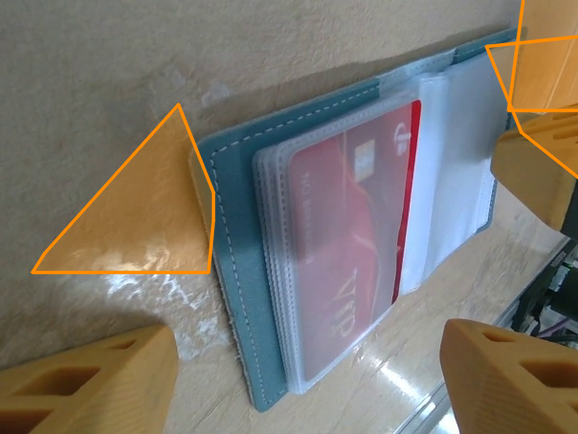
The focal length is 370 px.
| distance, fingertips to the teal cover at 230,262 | 2.7 cm |
